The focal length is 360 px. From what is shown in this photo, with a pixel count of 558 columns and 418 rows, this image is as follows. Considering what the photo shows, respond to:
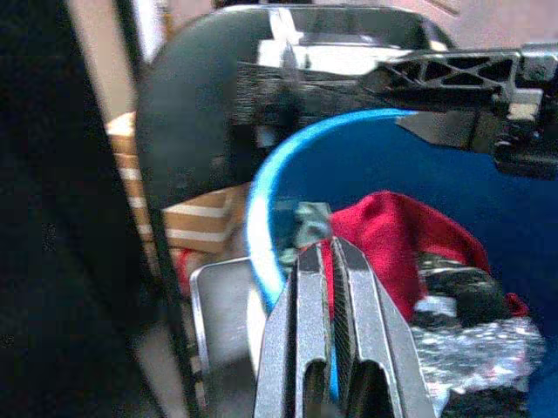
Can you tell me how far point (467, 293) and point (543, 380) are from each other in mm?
88

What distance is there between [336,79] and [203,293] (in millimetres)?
420

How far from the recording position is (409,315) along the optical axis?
30.4 centimetres

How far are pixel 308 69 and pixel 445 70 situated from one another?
6.42 inches

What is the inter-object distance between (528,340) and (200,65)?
38.7 centimetres

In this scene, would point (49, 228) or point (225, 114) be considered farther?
point (225, 114)

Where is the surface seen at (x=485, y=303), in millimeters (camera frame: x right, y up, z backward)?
(180, -84, -315)

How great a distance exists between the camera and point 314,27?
0.361 m

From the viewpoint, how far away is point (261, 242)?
0.192 metres

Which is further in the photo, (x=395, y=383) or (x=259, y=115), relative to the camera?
(x=259, y=115)

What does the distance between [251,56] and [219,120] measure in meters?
0.073

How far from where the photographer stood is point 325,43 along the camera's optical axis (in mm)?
351

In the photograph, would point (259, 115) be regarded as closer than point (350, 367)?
No

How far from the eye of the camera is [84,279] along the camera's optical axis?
0.850ft

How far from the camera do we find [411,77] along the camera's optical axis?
0.205 metres

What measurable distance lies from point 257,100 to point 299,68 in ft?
0.164

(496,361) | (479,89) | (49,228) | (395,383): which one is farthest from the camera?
(496,361)

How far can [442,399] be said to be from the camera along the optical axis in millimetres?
270

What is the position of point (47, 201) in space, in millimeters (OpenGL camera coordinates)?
(-145, 5, -218)

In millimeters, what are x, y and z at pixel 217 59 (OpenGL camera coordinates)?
(-65, 150, -356)

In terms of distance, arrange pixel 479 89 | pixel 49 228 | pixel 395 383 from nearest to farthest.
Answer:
pixel 395 383
pixel 479 89
pixel 49 228

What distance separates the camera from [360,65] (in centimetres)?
34.9

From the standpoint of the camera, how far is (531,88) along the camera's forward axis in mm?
163
